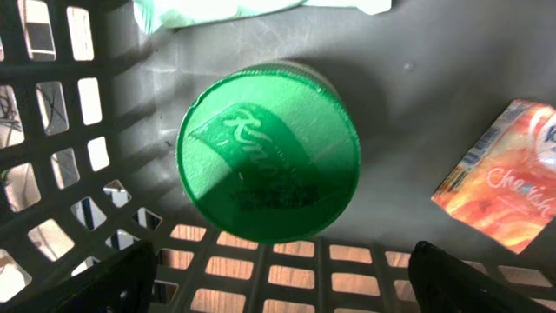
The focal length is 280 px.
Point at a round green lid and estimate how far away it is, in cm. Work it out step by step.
Location: (270, 156)
Endpoints: (231, 73), (306, 238)
Size in the image = √((306 - 231)² + (238 - 73)²) = 181 px
Real size ≈ 6.3 cm
Depth = focal length · real size / size in the image = 280 · 6.3 / 181 = 9.7 cm
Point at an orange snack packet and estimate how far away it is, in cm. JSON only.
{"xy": [503, 177], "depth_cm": 15.1}
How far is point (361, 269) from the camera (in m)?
0.17
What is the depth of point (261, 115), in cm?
9.0
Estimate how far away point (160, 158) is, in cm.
19.5
